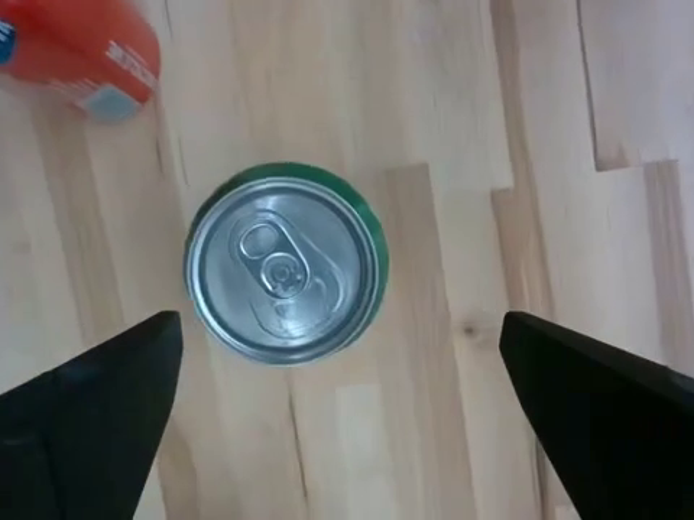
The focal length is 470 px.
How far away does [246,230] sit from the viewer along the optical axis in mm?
130

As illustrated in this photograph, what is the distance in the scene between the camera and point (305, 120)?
24.7 cm

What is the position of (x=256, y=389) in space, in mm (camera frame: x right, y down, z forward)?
(-51, 73, 262)

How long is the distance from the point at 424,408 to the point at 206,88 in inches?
8.32

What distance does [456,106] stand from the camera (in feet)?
0.824

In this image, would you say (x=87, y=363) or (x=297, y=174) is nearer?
(x=87, y=363)

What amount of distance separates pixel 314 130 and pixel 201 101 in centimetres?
6.2

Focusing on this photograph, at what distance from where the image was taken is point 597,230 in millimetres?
263

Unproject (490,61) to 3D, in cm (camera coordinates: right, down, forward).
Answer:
(7.5, -10.4, 25.0)

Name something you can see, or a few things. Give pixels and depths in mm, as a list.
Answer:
- green can [282,267]: 132 mm

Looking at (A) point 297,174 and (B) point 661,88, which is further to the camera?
(B) point 661,88

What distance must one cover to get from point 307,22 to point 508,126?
11.9cm

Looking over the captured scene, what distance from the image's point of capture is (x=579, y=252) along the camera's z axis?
263 mm

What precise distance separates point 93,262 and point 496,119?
232mm

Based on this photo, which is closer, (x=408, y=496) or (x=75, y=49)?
(x=75, y=49)

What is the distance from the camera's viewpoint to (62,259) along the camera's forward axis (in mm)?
248

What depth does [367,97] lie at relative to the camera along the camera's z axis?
9.76 inches

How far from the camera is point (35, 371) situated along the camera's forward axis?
254 mm
